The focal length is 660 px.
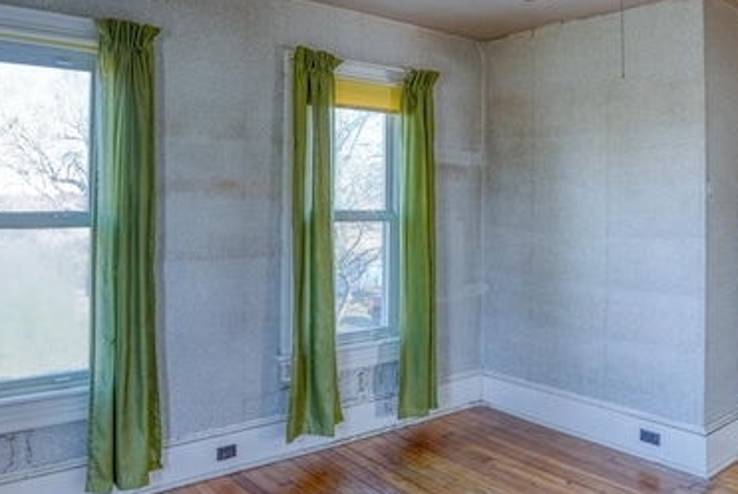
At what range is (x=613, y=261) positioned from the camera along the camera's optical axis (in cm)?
412

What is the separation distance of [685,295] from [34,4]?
11.9 ft

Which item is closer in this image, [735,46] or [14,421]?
[14,421]

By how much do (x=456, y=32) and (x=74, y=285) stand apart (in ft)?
9.69

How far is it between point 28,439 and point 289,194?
1736mm

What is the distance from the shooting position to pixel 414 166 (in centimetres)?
414

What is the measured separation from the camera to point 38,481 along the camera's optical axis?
2.92m

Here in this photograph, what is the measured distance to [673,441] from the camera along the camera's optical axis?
3881mm

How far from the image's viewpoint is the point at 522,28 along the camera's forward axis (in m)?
4.41

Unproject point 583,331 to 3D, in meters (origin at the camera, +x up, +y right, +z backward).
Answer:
(-0.51, 1.33, -4.29)

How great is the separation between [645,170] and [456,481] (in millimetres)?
2050

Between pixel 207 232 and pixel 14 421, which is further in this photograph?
pixel 207 232

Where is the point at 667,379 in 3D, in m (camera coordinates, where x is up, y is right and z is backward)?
(-0.73, 1.66, -3.90)

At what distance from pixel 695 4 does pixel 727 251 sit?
1.38m

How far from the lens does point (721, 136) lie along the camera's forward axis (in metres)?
3.79

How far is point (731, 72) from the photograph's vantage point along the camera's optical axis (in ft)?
12.7

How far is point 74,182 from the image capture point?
2.96 metres

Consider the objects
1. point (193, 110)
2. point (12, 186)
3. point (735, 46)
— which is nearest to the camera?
point (12, 186)

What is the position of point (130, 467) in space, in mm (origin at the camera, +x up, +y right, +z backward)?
(-1003, -1104, -3048)

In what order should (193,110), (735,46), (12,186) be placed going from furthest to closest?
(735,46) > (193,110) > (12,186)

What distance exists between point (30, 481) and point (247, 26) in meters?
2.44

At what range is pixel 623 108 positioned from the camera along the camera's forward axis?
4022mm
